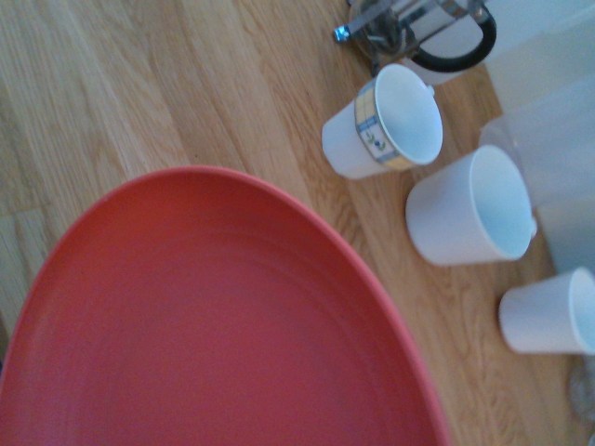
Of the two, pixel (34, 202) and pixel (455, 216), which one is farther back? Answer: pixel (455, 216)
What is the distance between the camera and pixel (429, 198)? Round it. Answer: ~21 inches
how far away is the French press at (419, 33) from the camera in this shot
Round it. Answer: ~21 inches
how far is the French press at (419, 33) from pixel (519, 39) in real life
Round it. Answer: ~10 inches
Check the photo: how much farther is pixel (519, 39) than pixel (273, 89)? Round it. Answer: ~10 inches
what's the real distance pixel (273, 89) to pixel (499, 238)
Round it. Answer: ~10 inches
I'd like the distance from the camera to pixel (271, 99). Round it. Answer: ~19 inches
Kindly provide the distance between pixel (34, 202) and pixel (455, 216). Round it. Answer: ~13 inches
